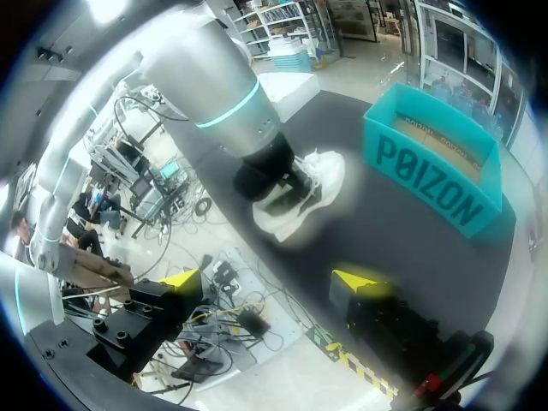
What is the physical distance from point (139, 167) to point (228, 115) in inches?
99.40

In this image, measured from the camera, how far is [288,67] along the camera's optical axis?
216.3 centimetres

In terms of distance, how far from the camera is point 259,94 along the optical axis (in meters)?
0.180

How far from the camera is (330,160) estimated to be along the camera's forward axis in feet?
1.418

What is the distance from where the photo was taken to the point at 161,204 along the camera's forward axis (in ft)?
6.158

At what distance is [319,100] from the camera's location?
26.29 inches

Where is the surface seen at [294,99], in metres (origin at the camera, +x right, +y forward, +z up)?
(0.104, 0.630, 0.434)

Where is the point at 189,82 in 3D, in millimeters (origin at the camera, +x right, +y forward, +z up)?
(-74, 128, 117)

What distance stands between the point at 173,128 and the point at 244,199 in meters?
1.059

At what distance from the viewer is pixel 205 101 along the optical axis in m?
0.151

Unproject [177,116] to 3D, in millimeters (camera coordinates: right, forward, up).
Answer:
(-788, 1287, 797)

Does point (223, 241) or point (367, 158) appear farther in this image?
point (223, 241)

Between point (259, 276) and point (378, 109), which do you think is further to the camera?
point (259, 276)

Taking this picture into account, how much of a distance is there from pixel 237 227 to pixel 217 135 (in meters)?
0.348

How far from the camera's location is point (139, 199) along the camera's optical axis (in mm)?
1710

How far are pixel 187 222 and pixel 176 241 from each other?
0.760 feet

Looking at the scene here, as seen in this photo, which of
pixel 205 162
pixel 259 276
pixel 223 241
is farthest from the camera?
pixel 223 241

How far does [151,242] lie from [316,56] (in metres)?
4.108

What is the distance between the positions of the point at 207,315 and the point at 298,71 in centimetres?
312.3

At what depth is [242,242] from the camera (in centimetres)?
136.0

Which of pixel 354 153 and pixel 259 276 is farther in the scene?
pixel 259 276

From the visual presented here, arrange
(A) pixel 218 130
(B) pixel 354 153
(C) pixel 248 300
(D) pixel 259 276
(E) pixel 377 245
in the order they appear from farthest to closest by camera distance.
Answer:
(D) pixel 259 276
(C) pixel 248 300
(B) pixel 354 153
(E) pixel 377 245
(A) pixel 218 130

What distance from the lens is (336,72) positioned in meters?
2.220
